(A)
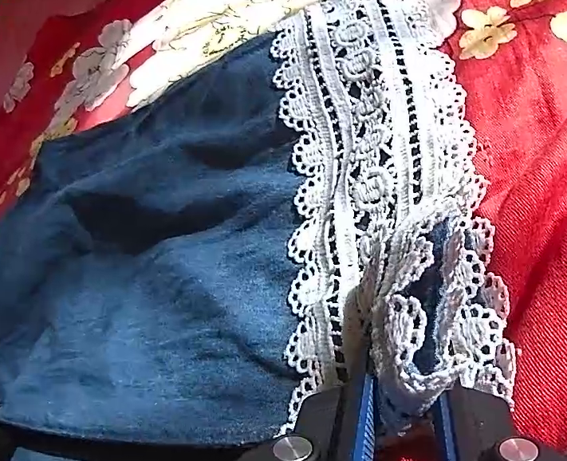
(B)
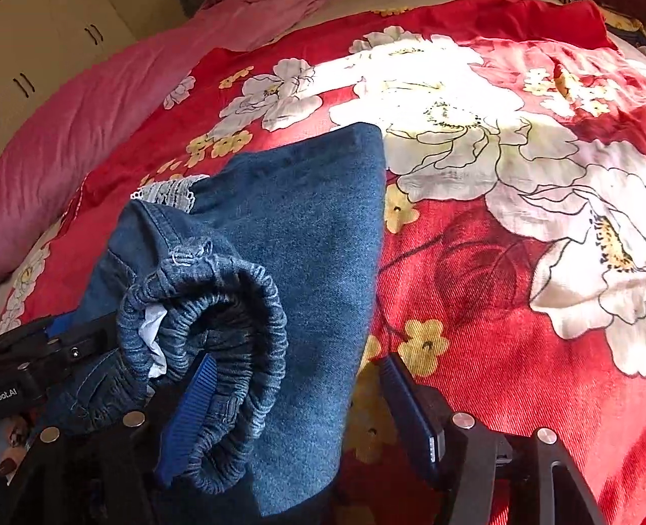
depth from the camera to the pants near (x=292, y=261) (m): 0.122
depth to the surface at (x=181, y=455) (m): 0.063
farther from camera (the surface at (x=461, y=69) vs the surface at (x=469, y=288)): surface at (x=461, y=69)
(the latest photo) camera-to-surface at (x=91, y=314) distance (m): 0.150
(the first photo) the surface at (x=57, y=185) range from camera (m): 0.314
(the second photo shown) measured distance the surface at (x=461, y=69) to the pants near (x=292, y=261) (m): 0.250
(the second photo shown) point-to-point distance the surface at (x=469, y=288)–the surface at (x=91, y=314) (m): 0.203
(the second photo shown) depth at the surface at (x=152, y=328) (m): 0.092
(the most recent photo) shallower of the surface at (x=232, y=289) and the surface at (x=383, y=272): surface at (x=232, y=289)
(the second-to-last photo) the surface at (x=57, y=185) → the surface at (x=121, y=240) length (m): 0.112
